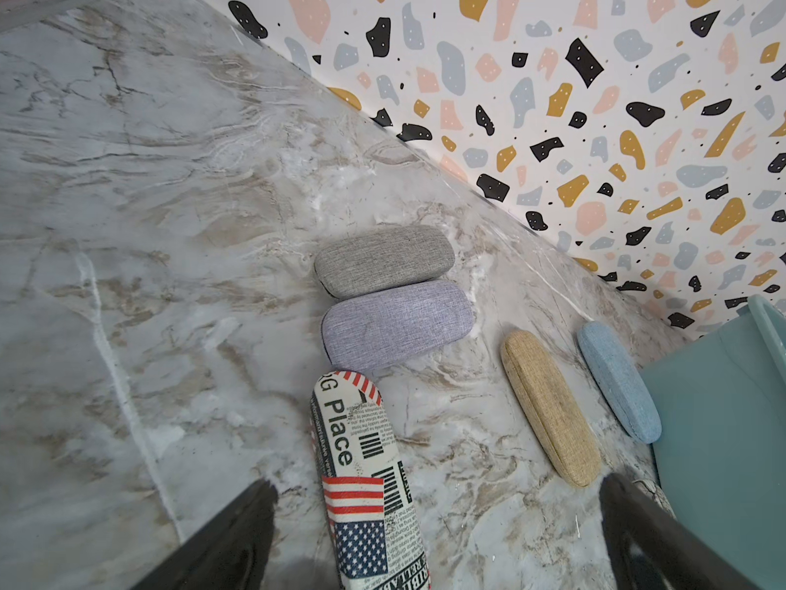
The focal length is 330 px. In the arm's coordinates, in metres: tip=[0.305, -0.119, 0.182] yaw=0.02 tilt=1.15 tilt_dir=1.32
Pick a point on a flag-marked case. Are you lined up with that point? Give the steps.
Flag-marked case: pixel (362, 485)
Going straight down, the gripper lands at: (300, 528)
Offset right in the picture: about 0.026 m
Offset up in the picture: about 0.021 m
Picture right, in the arm's axes = (cos(yaw), sin(yaw)) = (cos(0.02), sin(0.02)) = (1.000, 0.020)
Picture up, in the arm's axes = (-sin(yaw), cos(yaw)) = (-0.020, 1.000)
Move = offset right * picture right + offset up * picture up = 0.026 * (1.000, 0.020) + 0.021 * (-0.020, 1.000) = (0.026, 0.022) m
New position = tip + move = (0.305, -0.119) + (0.026, 0.022) = (0.331, -0.097) m
Distance to move = sqrt(0.026^2 + 0.022^2) = 0.034 m
Lined up (within 0.02 m)? 0.034 >= 0.02, so no
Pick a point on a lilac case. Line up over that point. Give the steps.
Lilac case: pixel (395, 327)
Going straight down, the gripper lands at: (300, 528)
Offset right in the picture: about 0.043 m
Offset up in the picture: about 0.139 m
Picture right, in the arm's axes = (cos(yaw), sin(yaw)) = (cos(0.02), sin(0.02)) = (1.000, 0.020)
Picture up, in the arm's axes = (-sin(yaw), cos(yaw)) = (-0.020, 1.000)
Move = offset right * picture right + offset up * picture up = 0.043 * (1.000, 0.020) + 0.139 * (-0.020, 1.000) = (0.040, 0.140) m
New position = tip + move = (0.305, -0.119) + (0.040, 0.140) = (0.345, 0.021) m
Distance to move = sqrt(0.040^2 + 0.140^2) = 0.146 m
Already lined up (within 0.02 m)? 0.146 >= 0.02, so no
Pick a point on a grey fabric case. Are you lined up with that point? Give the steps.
Grey fabric case: pixel (383, 260)
Going straight down, the gripper lands at: (300, 528)
Offset right in the picture: about 0.023 m
Offset up in the picture: about 0.199 m
Picture right, in the arm's axes = (cos(yaw), sin(yaw)) = (cos(0.02), sin(0.02)) = (1.000, 0.020)
Picture up, in the arm's axes = (-sin(yaw), cos(yaw)) = (-0.020, 1.000)
Move = offset right * picture right + offset up * picture up = 0.023 * (1.000, 0.020) + 0.199 * (-0.020, 1.000) = (0.019, 0.199) m
New position = tip + move = (0.305, -0.119) + (0.019, 0.199) = (0.324, 0.080) m
Distance to move = sqrt(0.019^2 + 0.199^2) = 0.200 m
Lined up (within 0.02 m)? 0.200 >= 0.02, so no
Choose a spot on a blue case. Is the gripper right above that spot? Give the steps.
Blue case: pixel (619, 380)
Going straight down, the gripper lands at: (300, 528)
Offset right in the picture: about 0.355 m
Offset up in the picture: about 0.156 m
Picture right, in the arm's axes = (cos(yaw), sin(yaw)) = (cos(0.02), sin(0.02)) = (1.000, 0.020)
Picture up, in the arm's axes = (-sin(yaw), cos(yaw)) = (-0.020, 1.000)
Move = offset right * picture right + offset up * picture up = 0.355 * (1.000, 0.020) + 0.156 * (-0.020, 1.000) = (0.352, 0.163) m
New position = tip + move = (0.305, -0.119) + (0.352, 0.163) = (0.657, 0.044) m
Distance to move = sqrt(0.352^2 + 0.163^2) = 0.388 m
Lined up (within 0.02 m)? 0.388 >= 0.02, so no
